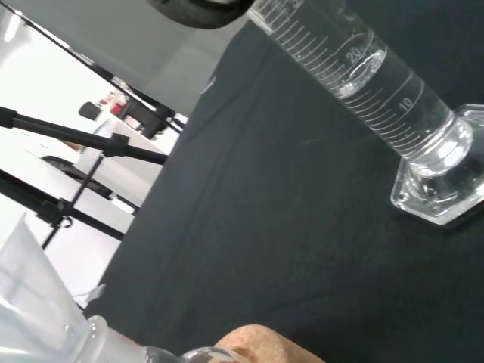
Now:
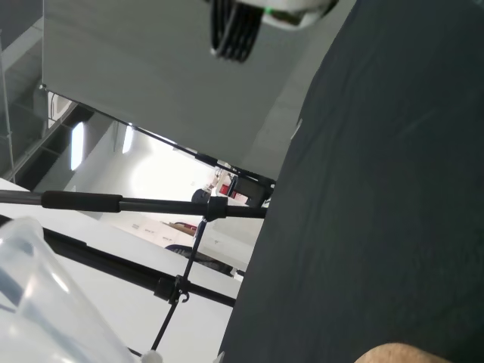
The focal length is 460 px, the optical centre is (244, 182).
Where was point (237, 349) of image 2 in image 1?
[119, 285]
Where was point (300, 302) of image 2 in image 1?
[188, 260]
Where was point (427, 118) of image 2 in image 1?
[321, 141]
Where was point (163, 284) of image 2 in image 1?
[47, 207]
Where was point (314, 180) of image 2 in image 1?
[218, 150]
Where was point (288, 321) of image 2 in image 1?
[174, 273]
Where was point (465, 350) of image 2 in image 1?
[305, 331]
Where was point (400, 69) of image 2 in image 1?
[310, 82]
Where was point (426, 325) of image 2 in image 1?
[284, 307]
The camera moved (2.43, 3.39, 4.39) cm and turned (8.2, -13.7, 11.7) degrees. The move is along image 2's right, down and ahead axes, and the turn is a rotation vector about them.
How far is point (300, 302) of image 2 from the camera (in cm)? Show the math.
Match in image 1: (188, 260)
Lens distortion: small
Without the rotation = (188, 260) rotated by (-8.2, 13.7, -11.7) degrees = (323, 329)
Parallax in y = 329 - 302 = 27 px
Pixels from centre = 329 - 182 = 147 px
Depth = (focal length × move down - pixels from centre × move ahead) / parallax = (460 × 3.39 - 147 × 4.39) / 27 = (1559.4 - 645.33) / 27 = 914.07 / 27 = 33.9 cm
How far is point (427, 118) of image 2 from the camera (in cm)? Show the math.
Match in image 1: (321, 141)
Lens distortion: small
Without the rotation = (321, 141) rotated by (-8.2, 13.7, -11.7) degrees = (436, 179)
Parallax in y = 179 - 118 = 61 px
Pixels from centre = 179 - 182 = -3 px
Depth = (focal length × move down - pixels from centre × move ahead) / parallax = (460 × 3.39 - (-3) × 4.39) / 61 = (1559.4 - (-13.17)) / 61 = 1572.57 / 61 = 25.8 cm
